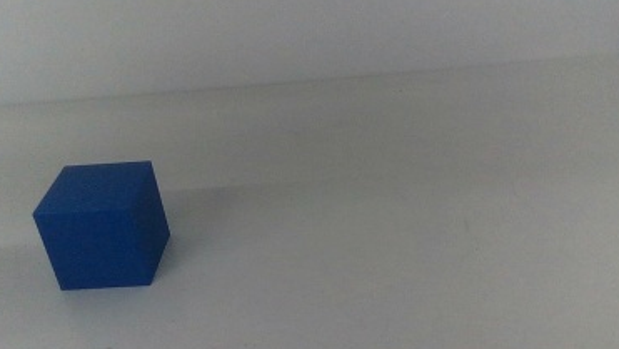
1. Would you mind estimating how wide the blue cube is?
7.5 centimetres.
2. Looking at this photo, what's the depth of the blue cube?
39.5 centimetres.
